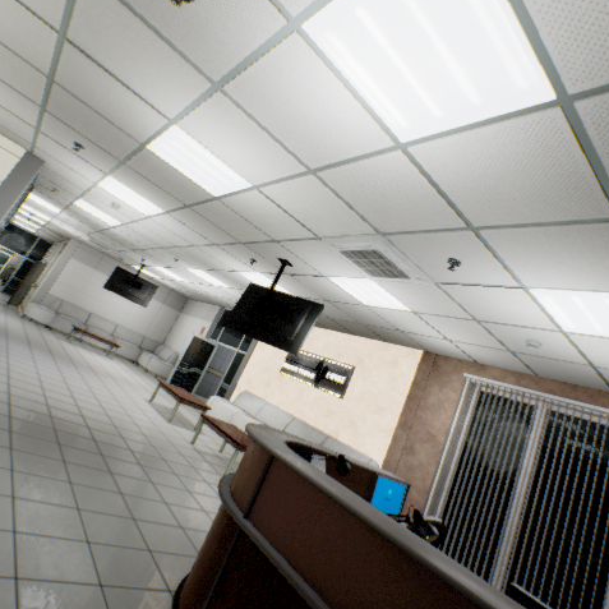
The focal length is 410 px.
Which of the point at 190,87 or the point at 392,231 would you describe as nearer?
the point at 190,87

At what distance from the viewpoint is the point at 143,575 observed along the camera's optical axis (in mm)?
3124

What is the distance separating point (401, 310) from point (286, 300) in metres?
1.75

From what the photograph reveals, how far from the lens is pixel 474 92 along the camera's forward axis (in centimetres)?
199

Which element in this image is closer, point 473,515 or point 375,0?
point 375,0

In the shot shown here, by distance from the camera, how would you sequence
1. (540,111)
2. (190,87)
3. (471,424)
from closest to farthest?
(540,111) → (190,87) → (471,424)

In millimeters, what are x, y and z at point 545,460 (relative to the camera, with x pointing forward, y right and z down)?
(5658, 3295, 2094)

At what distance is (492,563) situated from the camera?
19.2 feet

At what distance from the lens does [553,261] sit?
3.13 m

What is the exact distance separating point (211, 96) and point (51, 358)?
8.85 meters

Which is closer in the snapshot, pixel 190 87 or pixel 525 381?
pixel 190 87

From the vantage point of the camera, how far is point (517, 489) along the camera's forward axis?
5.92 metres

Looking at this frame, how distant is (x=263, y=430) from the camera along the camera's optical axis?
11.1 ft

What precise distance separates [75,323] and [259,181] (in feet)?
44.8

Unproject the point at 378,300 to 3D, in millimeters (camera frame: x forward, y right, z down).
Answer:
(6135, 1123, -82)

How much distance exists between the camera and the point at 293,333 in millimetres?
5941

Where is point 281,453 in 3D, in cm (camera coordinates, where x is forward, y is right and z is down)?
(264, -14, 92)

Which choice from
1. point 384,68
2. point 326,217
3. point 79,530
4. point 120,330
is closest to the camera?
point 384,68

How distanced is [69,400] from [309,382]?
4950mm

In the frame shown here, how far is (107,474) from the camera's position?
4.61 metres

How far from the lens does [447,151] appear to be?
2486 mm

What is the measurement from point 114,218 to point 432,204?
7913 millimetres

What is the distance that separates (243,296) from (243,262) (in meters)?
1.05
